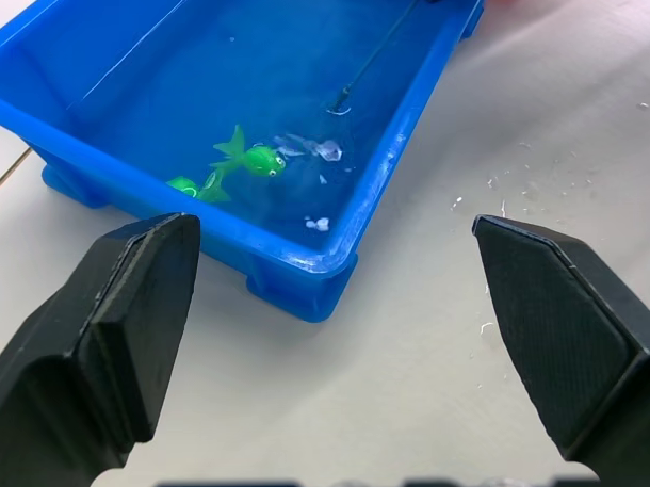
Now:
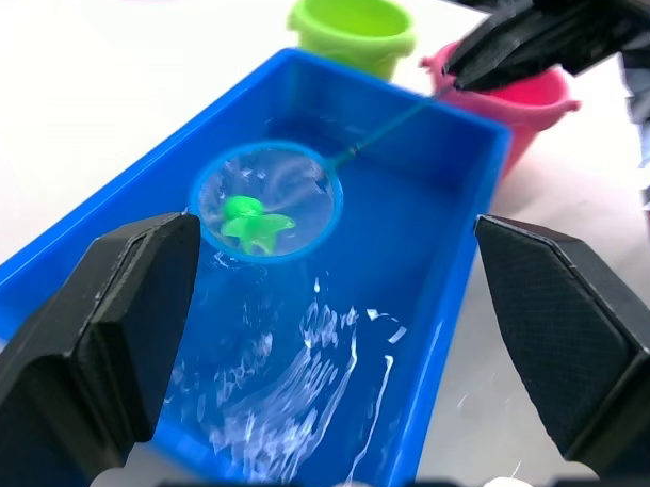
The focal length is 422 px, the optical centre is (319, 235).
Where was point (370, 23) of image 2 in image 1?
out of view
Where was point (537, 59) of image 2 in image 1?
out of view
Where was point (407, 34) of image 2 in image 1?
out of view
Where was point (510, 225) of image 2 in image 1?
on the gripper
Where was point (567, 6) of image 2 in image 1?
out of view
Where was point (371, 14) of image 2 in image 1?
out of view
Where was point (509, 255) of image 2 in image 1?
on the gripper
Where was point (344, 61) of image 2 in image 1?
out of view
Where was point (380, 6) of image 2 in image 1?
out of view
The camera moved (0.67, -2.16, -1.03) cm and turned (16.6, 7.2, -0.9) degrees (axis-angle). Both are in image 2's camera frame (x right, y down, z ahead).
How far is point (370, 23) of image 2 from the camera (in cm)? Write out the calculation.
Same point in image 1: out of view, so can't triangulate
Depth ≈ 40.9 cm
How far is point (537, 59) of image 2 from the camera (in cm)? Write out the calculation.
Same point in image 1: out of view, so can't triangulate
Depth ≈ 18.8 cm
